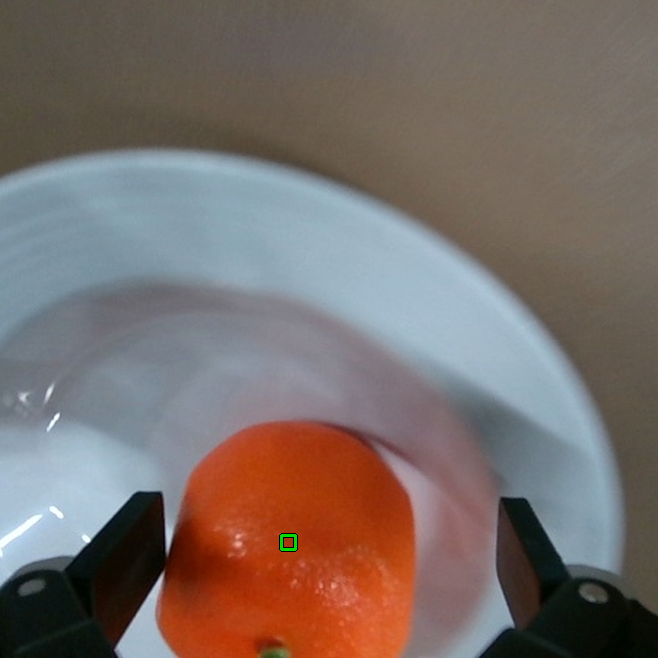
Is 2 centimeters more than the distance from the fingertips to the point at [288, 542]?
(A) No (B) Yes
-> A
